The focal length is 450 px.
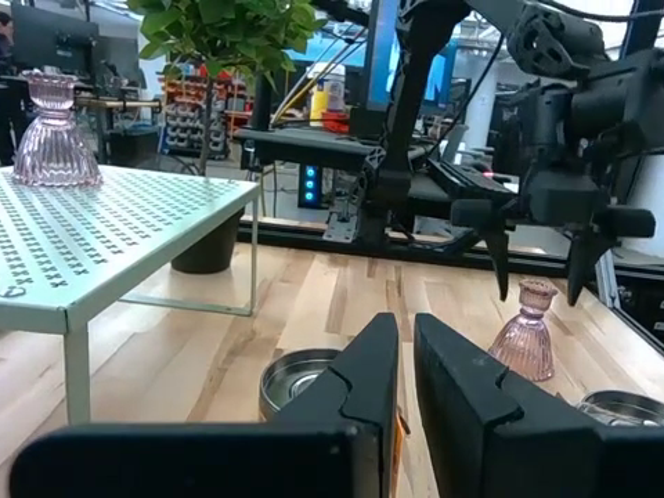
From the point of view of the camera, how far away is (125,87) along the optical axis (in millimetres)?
3261

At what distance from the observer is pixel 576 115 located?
0.375 m

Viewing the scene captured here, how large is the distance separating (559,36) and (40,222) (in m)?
0.419

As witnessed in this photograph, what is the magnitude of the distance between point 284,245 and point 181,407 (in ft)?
1.155

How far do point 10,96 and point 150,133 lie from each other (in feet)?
2.678

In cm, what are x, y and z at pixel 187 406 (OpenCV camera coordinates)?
(-10.4, 11.4, 33.1)

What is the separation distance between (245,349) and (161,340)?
76mm

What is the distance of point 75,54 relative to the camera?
2.911m

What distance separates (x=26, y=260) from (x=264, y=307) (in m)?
0.257

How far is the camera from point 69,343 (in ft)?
0.659

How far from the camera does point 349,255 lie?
2.130ft

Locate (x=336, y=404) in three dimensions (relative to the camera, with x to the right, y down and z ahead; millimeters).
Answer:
(1, 22, 63)

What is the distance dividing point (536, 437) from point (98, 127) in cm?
348.8

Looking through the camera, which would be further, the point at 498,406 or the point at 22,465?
the point at 498,406

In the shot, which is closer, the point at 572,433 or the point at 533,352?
the point at 572,433

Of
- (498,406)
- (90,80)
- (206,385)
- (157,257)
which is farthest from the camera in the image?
(90,80)

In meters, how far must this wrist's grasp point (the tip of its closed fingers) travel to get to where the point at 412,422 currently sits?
0.243

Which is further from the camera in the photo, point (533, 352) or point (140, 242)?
point (533, 352)

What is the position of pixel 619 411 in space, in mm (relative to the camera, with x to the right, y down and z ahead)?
(191, 109, 282)

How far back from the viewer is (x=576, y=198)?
14.81 inches

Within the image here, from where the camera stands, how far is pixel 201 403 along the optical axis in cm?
33.4

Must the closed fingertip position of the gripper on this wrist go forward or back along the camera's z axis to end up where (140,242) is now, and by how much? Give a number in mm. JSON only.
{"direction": "forward", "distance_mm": 167}

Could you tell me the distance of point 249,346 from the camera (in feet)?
1.328

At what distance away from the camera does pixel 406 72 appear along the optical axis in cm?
62.9

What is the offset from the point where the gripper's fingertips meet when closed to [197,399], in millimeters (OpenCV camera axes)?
(-118, 91, 231)

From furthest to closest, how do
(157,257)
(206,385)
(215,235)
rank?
(215,235), (206,385), (157,257)

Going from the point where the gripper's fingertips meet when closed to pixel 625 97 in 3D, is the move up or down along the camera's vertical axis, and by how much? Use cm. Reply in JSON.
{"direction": "up", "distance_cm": 14.2}
